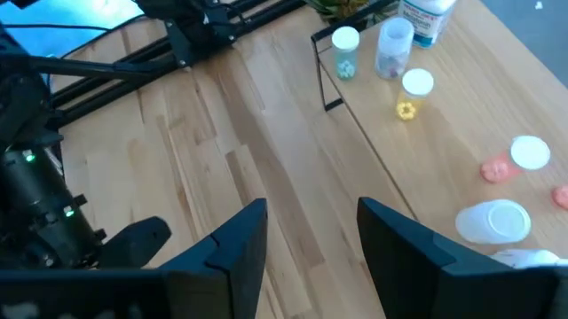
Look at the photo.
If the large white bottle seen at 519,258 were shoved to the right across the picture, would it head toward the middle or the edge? the edge
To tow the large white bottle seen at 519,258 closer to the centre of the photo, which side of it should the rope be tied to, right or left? left
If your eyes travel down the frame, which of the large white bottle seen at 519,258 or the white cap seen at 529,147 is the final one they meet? the large white bottle
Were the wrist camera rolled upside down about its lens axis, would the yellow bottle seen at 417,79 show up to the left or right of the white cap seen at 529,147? right
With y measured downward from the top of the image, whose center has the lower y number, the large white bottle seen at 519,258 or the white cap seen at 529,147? the white cap
